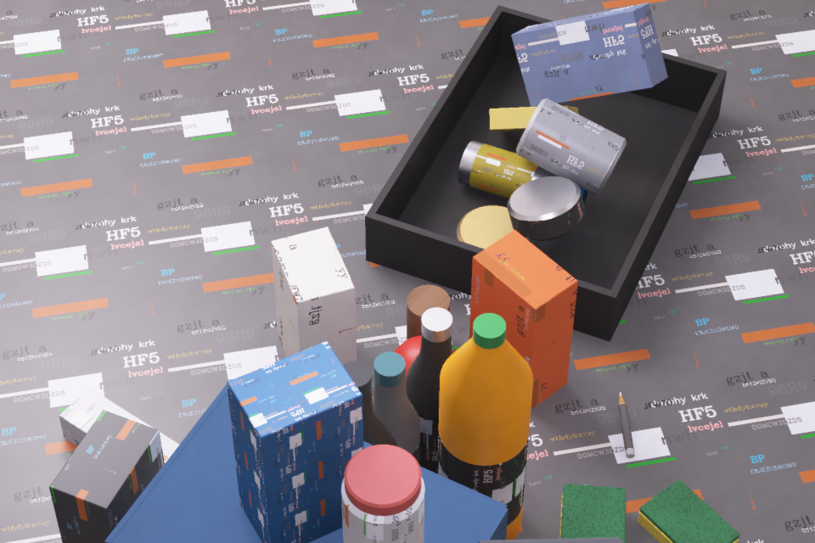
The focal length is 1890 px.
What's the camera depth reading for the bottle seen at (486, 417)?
1.75 m
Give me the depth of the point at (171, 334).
2.11 m
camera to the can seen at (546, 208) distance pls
2.12 m
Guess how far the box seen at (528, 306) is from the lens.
1.92 m
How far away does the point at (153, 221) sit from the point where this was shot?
2.23 m
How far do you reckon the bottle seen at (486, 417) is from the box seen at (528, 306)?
0.21 m
